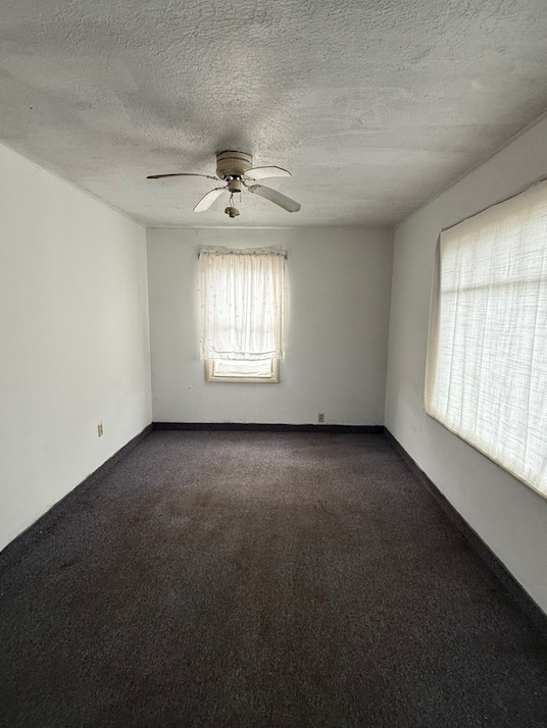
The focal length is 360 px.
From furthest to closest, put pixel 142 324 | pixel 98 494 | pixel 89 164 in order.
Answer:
pixel 142 324 > pixel 98 494 > pixel 89 164

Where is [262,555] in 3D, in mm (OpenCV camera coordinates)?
(-64, 1165, 2202)

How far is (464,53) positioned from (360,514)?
103 inches

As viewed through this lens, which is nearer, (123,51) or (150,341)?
(123,51)

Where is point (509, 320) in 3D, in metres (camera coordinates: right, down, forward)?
(1.28, -0.24, 1.92)

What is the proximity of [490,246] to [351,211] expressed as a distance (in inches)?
62.9

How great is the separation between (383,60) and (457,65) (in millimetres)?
289

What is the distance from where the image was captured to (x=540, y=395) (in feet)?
5.49

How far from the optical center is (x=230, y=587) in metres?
1.94

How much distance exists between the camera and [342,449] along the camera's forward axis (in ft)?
12.8

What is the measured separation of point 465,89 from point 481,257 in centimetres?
98

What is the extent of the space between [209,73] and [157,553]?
2.50 meters

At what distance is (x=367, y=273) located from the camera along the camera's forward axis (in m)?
4.09

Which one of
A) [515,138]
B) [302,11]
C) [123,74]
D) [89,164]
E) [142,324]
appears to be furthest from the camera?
[142,324]

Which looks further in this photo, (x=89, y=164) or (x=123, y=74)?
(x=89, y=164)

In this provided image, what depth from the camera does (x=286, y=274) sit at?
4.11 metres

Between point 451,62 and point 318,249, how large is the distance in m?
2.77

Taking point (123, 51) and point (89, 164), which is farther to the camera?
point (89, 164)

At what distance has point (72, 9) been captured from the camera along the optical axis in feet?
3.64

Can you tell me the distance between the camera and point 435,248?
285 centimetres

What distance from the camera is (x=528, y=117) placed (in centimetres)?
168

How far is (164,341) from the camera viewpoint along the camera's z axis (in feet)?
14.0

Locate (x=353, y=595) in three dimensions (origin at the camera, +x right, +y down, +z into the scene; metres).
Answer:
(0.42, 1.21, 1.89)
